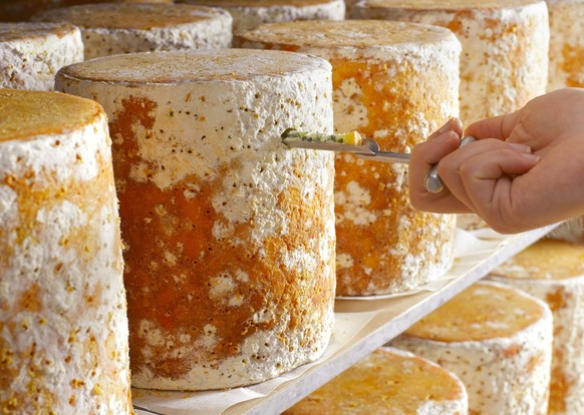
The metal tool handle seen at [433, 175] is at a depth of 112.6 centimeters.
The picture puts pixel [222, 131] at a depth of 117.4 centimeters.
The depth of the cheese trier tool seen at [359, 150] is 118.6 centimeters.
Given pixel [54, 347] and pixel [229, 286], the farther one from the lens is pixel [229, 286].
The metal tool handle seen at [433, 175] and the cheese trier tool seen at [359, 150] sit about 8.3 centimeters from each other.
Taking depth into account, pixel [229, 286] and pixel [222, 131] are 12.8 centimeters apart.
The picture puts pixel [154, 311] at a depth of 121.7 centimeters.
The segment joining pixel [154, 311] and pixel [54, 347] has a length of 17.7 centimeters.
